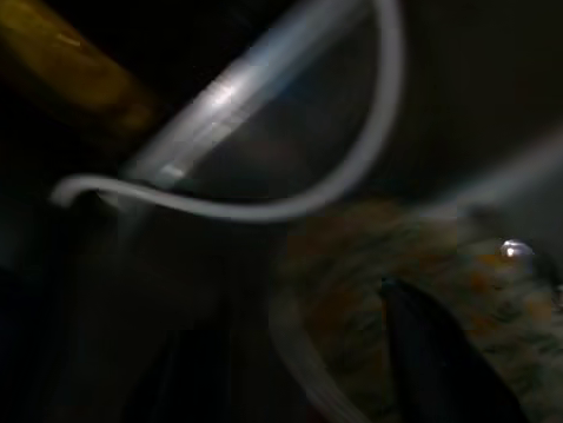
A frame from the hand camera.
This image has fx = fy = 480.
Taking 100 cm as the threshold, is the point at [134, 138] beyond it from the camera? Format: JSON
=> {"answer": false}
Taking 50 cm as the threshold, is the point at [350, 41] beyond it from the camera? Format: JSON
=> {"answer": false}
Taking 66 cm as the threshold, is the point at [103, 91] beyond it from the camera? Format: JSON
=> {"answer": false}
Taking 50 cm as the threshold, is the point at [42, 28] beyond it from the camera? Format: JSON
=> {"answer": false}
